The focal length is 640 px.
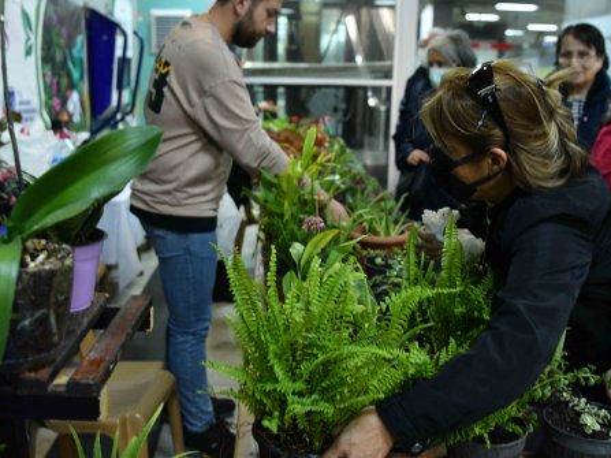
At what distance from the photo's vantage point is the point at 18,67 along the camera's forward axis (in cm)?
321

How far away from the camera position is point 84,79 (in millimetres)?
4468

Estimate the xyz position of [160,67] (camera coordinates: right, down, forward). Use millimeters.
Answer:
(-464, -516, 2045)

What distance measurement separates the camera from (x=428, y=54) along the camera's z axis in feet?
11.9

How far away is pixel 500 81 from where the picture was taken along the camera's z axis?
3.54 ft

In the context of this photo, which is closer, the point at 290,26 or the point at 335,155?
the point at 335,155

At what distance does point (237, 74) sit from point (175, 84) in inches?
7.7

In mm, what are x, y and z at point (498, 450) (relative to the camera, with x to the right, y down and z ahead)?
(287, 330, 960)

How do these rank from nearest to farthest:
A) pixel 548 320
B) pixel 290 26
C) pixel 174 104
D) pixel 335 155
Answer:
pixel 548 320 < pixel 174 104 < pixel 335 155 < pixel 290 26

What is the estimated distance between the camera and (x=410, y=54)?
5541mm

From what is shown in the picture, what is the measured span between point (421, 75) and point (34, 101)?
6.99 ft

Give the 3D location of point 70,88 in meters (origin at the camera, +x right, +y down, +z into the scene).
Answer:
(-1.53, -0.92, 4.14)

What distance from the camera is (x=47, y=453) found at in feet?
6.77

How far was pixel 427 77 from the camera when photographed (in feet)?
11.9

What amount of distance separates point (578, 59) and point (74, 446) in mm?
2585

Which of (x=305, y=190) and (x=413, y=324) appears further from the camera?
(x=305, y=190)

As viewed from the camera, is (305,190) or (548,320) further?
(305,190)

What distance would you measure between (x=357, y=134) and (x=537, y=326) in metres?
5.12

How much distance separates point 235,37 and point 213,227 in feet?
2.10

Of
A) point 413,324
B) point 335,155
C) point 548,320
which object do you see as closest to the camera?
point 548,320

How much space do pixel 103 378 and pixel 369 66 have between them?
17.3 ft

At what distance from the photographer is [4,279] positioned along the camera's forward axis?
0.65 m

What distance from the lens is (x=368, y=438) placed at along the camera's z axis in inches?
36.2
